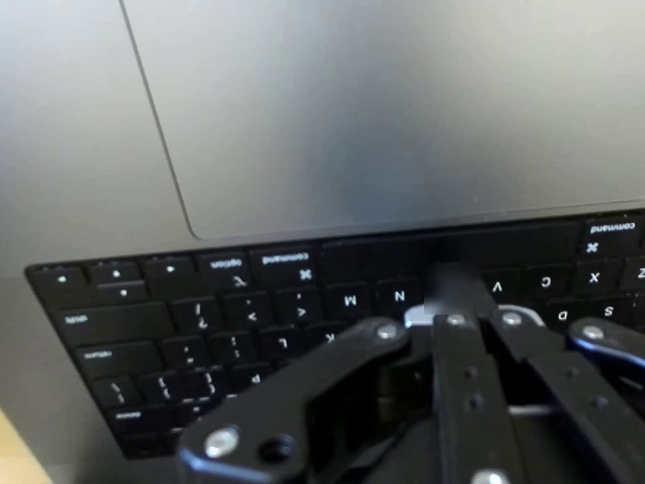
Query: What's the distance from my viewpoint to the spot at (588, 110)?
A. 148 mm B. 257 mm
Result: A. 148 mm
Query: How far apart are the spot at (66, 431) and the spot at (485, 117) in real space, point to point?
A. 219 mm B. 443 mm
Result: A. 219 mm
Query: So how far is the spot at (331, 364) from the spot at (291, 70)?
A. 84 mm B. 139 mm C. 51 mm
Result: A. 84 mm
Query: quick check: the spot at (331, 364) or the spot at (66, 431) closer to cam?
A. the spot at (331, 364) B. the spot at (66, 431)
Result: A. the spot at (331, 364)
